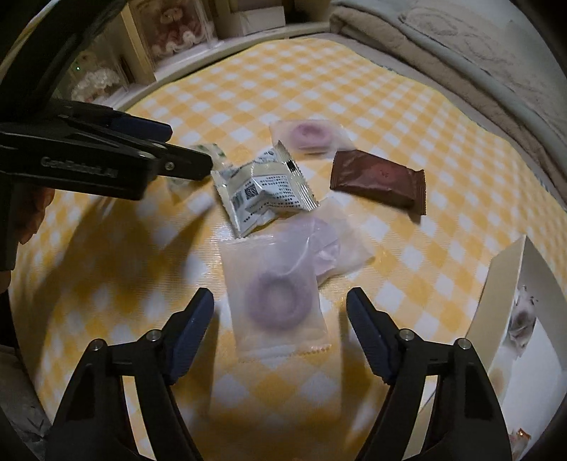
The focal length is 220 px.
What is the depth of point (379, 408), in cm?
9.7
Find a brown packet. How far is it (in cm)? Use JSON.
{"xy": [361, 173], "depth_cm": 17.1}
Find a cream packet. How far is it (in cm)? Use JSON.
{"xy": [268, 186], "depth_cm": 14.7}
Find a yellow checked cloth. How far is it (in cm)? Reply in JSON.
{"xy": [107, 268], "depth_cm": 14.0}
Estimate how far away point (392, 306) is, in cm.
13.0
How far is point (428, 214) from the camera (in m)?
0.164
